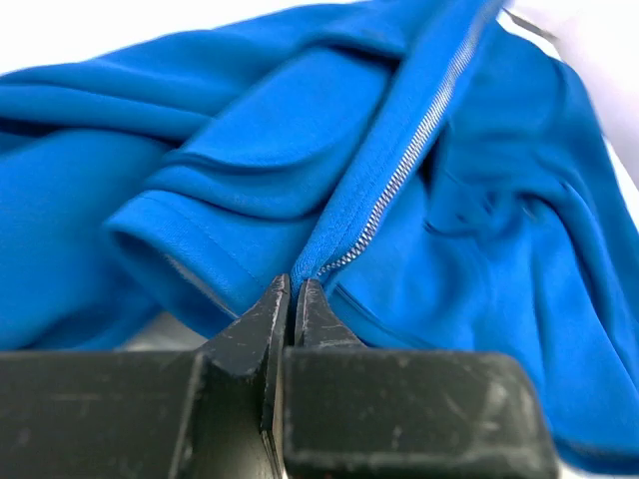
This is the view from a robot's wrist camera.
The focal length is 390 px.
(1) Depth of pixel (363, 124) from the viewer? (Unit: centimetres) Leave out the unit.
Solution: 19.9
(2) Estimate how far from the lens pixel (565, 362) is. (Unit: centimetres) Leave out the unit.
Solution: 27.2
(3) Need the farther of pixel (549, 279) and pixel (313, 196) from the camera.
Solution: pixel (549, 279)
